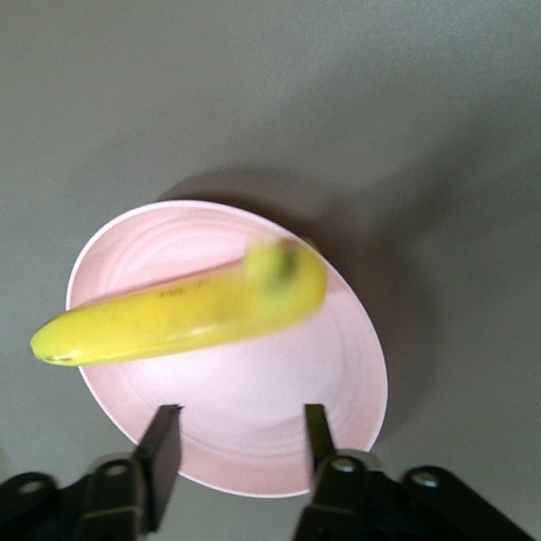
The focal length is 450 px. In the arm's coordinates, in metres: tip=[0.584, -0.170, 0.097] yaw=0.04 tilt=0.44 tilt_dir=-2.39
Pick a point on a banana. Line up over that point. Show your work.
Banana: at (256, 296)
Going straight down, the gripper lands at: (309, 303)
Error right in the image ≈ -0.014 m
Error up in the image ≈ 0.026 m
Image right, in the arm's axes = (cos(yaw), sin(yaw)) = (cos(0.04), sin(0.04)) = (0.999, 0.040)
Image up, in the arm's axes = (-sin(yaw), cos(yaw)) = (-0.040, 0.999)
Move = error right · image right + error up · image up = -0.014 · (0.999, 0.040) + 0.026 · (-0.040, 0.999) = (-0.015, 0.025) m
Target = tip + move = (0.584, -0.170) + (-0.015, 0.025) = (0.569, -0.145) m
Length of the move = √((-0.015)² + 0.025²) = 0.029 m
Already lined up (within 0.02 m)? 0.029 ≥ 0.02, so no
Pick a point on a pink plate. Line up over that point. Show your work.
Pink plate: at (242, 392)
Going straight down, the gripper lands at: (309, 303)
Error right in the image ≈ -0.042 m
Error up in the image ≈ -0.066 m
Image right, in the arm's axes = (cos(yaw), sin(yaw)) = (cos(0.04), sin(0.04)) = (0.999, 0.040)
Image up, in the arm's axes = (-sin(yaw), cos(yaw)) = (-0.040, 0.999)
Move = error right · image right + error up · image up = -0.042 · (0.999, 0.040) + (-0.066) · (-0.040, 0.999) = (-0.039, -0.068) m
Target = tip + move = (0.584, -0.170) + (-0.039, -0.068) = (0.545, -0.238) m
Length of the move = √((-0.039)² + (-0.068)²) = 0.078 m
Already lined up (within 0.02 m)? 0.078 ≥ 0.02, so no
